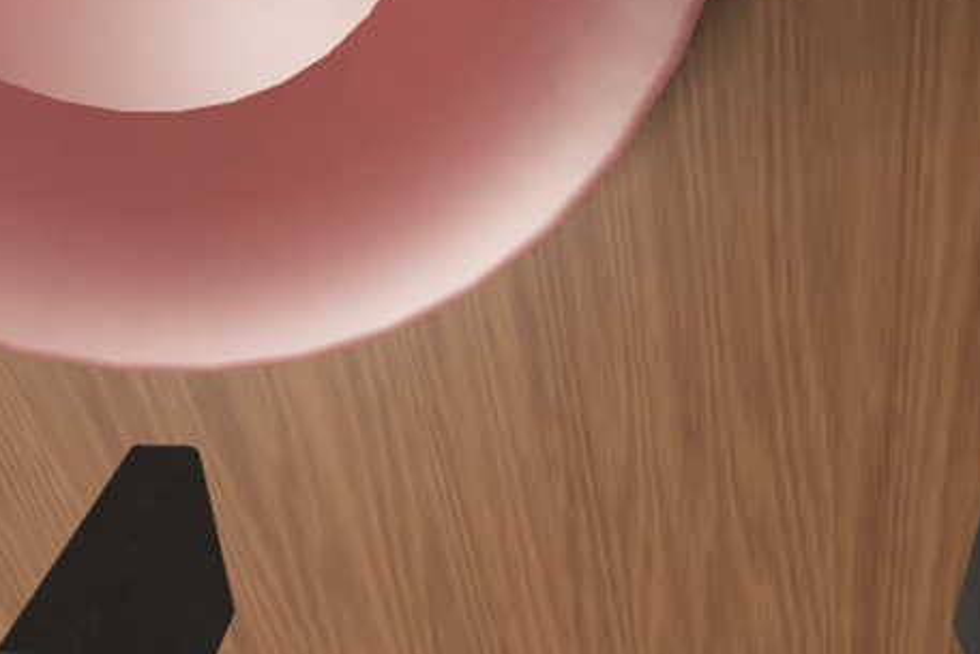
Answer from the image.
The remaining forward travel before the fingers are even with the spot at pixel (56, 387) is 105 millimetres.
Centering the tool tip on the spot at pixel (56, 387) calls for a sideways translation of 121 millimetres left.
